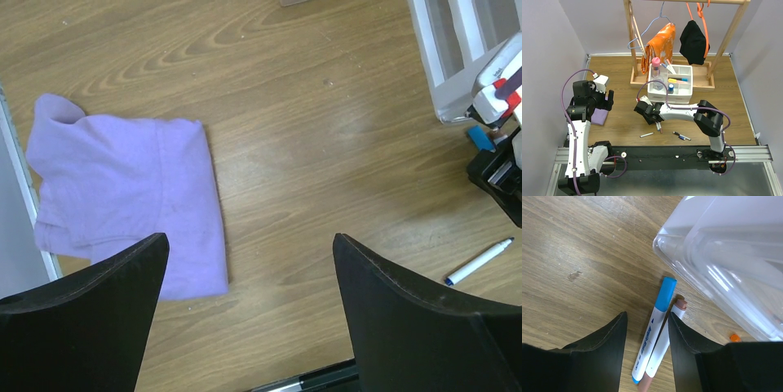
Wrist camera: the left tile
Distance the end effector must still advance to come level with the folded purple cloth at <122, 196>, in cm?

approx. 13.5 centimetres

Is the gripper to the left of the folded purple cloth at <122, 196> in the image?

no

